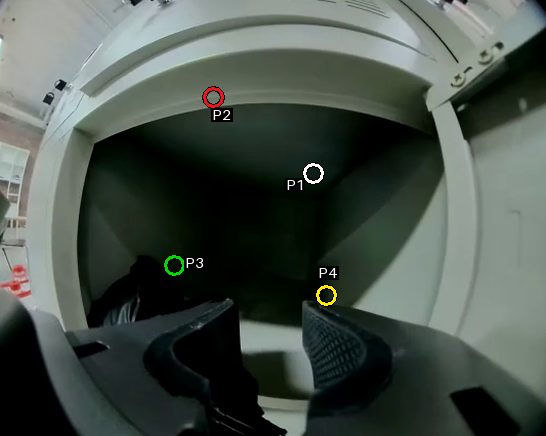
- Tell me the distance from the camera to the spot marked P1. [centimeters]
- About 24.9 cm.
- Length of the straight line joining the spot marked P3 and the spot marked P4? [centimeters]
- Close to 27.9 cm.
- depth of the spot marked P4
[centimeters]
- Roughly 25.1 cm from the viewpoint.
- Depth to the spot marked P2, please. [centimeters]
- Its depth is about 6.5 cm.
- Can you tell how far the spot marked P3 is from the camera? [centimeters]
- The depth is 24.3 cm.
